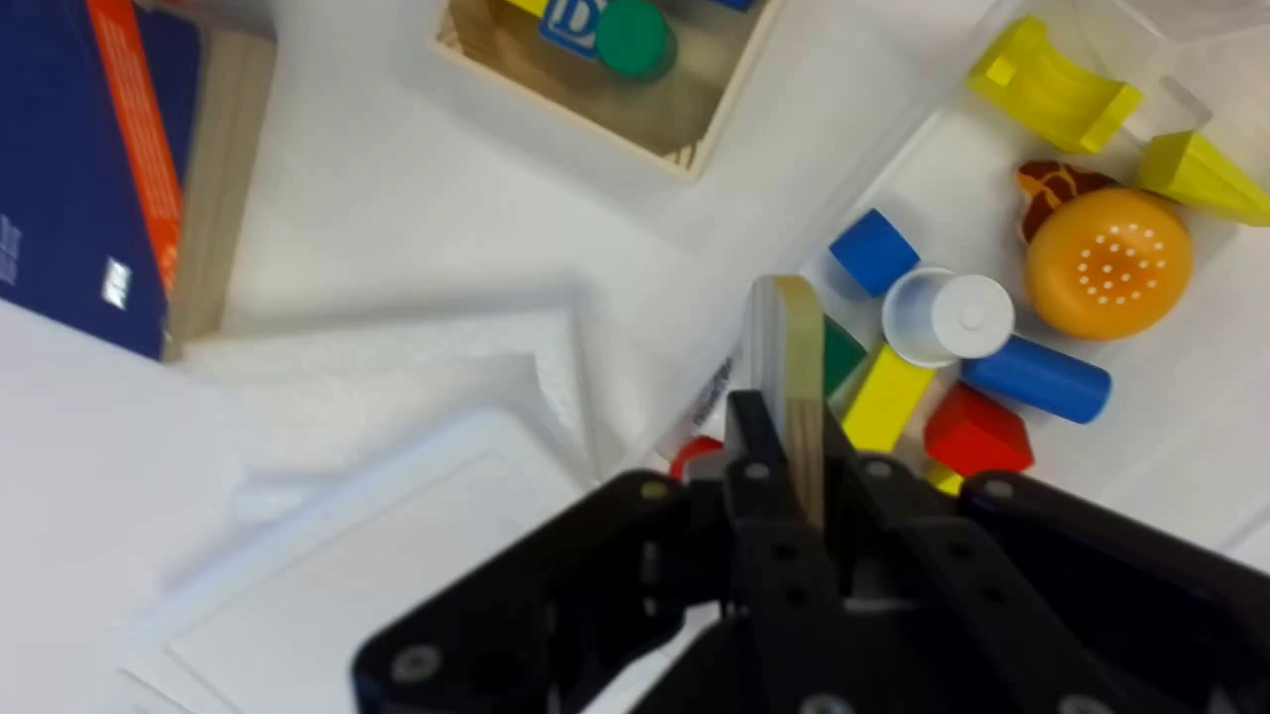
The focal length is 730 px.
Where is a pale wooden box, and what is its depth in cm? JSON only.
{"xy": [663, 117], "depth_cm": 36.3}
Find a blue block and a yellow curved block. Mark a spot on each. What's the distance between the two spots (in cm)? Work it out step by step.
Blue block: pixel (870, 249), depth ~ 33.5 cm
Yellow curved block: pixel (1074, 105), depth ~ 32.3 cm
Offset across the image ~ 10.6 cm
Depth offset = 33.5 - 32.3 = 1.2 cm
Distance = sqrt(offset across the image**2 + depth offset**2) = sqrt(10.6**2 + 1.2**2) = 10.7 cm
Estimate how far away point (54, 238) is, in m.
0.37
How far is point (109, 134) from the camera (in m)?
0.35
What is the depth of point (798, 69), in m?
0.35
